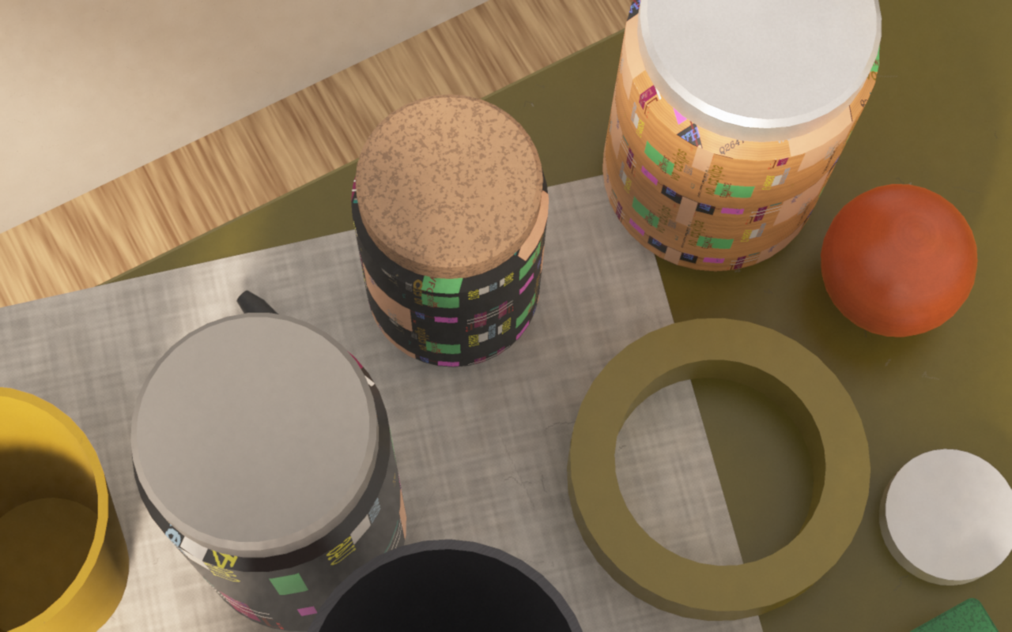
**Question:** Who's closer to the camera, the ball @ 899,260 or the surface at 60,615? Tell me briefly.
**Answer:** Closer: the surface at 60,615

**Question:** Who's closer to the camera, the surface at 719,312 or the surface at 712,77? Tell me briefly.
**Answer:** Closer: the surface at 712,77

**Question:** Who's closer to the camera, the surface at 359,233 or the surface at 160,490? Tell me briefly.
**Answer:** Closer: the surface at 160,490

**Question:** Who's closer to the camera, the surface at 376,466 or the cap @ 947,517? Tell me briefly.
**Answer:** Closer: the surface at 376,466

